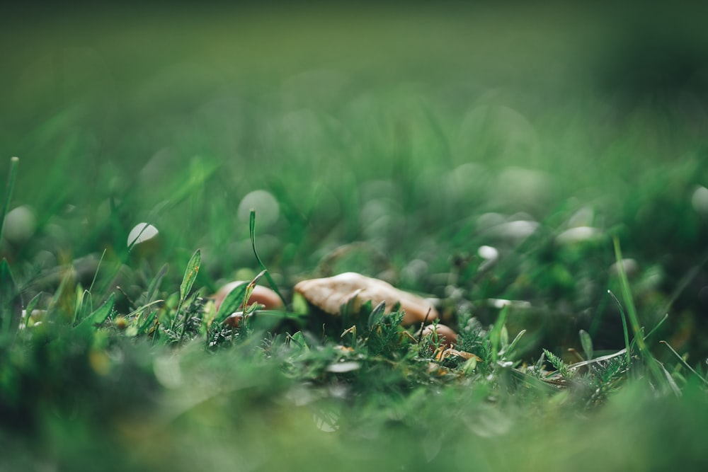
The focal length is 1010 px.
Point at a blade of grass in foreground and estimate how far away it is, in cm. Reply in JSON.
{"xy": [636, 321], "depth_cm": 32.4}
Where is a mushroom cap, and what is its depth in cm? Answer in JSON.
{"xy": [364, 293], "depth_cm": 33.7}
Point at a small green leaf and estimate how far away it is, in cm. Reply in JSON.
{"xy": [258, 258], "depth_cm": 33.1}
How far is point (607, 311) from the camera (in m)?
0.372
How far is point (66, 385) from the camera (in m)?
0.278
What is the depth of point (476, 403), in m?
0.291
